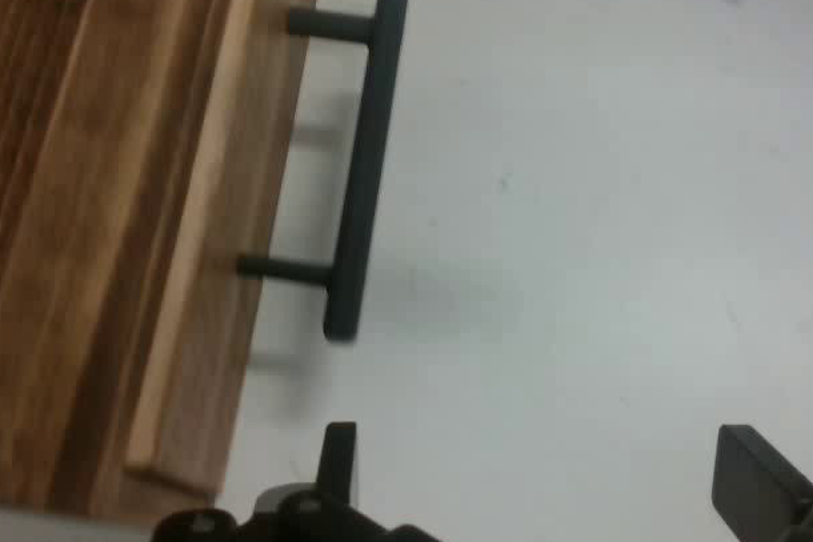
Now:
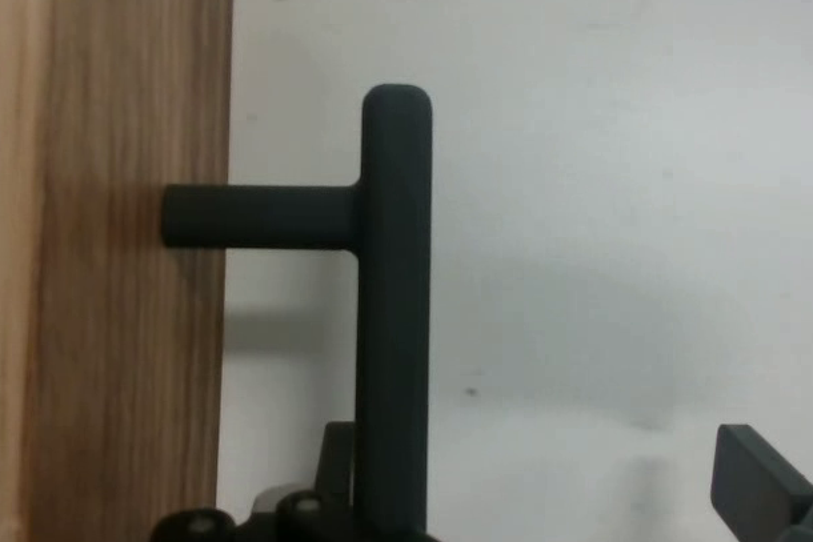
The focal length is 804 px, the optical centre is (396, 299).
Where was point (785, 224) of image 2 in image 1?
[683, 120]
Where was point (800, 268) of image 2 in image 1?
[690, 142]
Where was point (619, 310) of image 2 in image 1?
[591, 153]
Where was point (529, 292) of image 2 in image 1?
[543, 140]
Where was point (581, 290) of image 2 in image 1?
[571, 142]
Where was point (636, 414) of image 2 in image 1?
[596, 205]
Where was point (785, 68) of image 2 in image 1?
[688, 48]
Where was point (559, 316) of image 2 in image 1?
[558, 153]
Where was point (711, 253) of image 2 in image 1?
[642, 130]
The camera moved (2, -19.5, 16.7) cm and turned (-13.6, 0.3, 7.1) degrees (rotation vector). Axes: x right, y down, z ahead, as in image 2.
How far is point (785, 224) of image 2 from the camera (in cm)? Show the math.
Same point in image 1: (683, 120)
Lens distortion: small
Corrected for the turn = (683, 120) rotated by (13.6, -0.3, -7.1) degrees = (666, -133)
Parallax in y = -133 - 224 = -357 px
Pixels from centre = -133 - 299 = -432 px
Depth = (focal length × move down - pixels from centre × move ahead) / parallax = (804 × (-19.5) - (-432) × 16.7) / (-357) = (-15678 - (-7214.4)) / (-357) = -8463.6 / (-357) = 23.7 cm
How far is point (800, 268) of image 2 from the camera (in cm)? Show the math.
Same point in image 1: (690, 142)
Lens distortion: small
Corrected for the turn = (690, 142) rotated by (13.6, -0.3, -7.1) degrees = (674, -108)
Parallax in y = -108 - 268 = -376 px
Pixels from centre = -108 - 299 = -407 px
Depth = (focal length × move down - pixels from centre × move ahead) / parallax = (804 × (-19.5) - (-407) × 16.7) / (-376) = (-15678 - (-6796.9)) / (-376) = -8881.1 / (-376) = 23.6 cm
